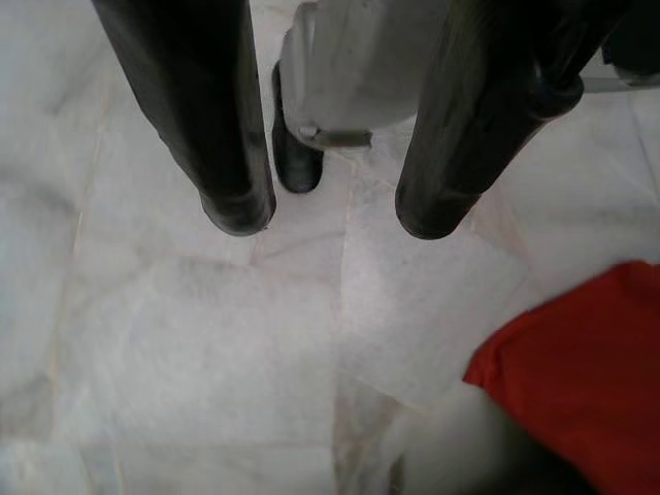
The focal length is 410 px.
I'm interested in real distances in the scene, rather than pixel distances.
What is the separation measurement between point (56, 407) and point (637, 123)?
1037 millimetres

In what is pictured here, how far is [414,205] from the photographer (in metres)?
0.09

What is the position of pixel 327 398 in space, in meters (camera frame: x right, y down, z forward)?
(-0.011, 0.239, 0.632)

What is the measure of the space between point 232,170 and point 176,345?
0.59 metres

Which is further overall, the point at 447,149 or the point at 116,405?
the point at 116,405

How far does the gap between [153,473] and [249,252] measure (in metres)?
0.36

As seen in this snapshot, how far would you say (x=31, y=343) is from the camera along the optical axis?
57.1 cm

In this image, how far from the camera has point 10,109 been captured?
0.56 metres

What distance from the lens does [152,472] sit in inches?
23.56

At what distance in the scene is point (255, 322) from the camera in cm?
61.3

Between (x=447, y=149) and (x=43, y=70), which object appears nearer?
(x=447, y=149)

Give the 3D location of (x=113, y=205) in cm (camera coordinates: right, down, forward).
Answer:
(-31.6, -5.5, 58.2)

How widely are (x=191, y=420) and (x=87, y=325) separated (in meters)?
0.20

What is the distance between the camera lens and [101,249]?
1.908 feet

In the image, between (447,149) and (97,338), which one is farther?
(97,338)

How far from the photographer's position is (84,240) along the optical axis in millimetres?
578

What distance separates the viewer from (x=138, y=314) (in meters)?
0.59

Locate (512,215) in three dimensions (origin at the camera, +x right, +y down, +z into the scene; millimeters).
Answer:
(290, -48, 666)

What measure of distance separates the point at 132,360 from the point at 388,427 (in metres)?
0.40

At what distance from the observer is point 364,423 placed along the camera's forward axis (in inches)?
25.30

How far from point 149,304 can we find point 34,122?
299mm
